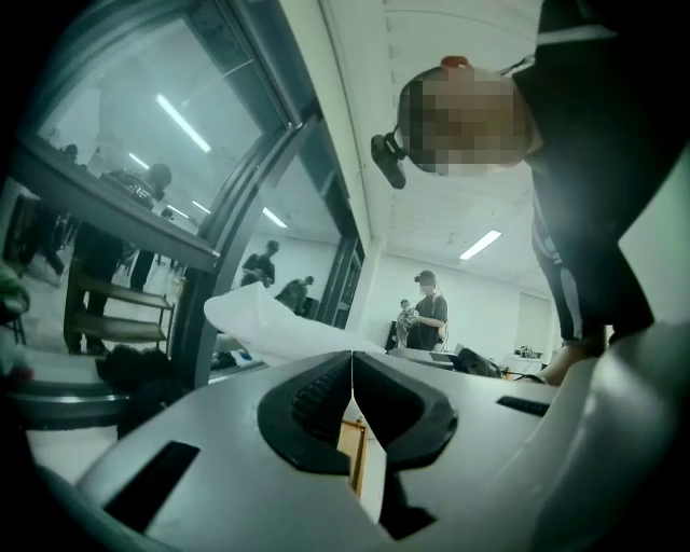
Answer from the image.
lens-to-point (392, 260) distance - 4.11 m.
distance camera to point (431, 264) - 3.89 m.
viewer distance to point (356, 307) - 3.07 m.
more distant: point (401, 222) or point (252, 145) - Point (401, 222).
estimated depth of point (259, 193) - 0.59 m.
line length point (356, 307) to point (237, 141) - 2.91 m.
